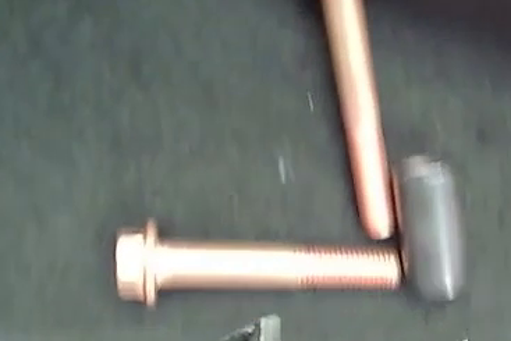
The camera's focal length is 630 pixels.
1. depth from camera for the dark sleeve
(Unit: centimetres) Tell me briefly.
The camera sees the dark sleeve at a depth of 15 centimetres.
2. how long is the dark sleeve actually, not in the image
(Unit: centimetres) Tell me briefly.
At full length, the dark sleeve measures close to 4 centimetres.
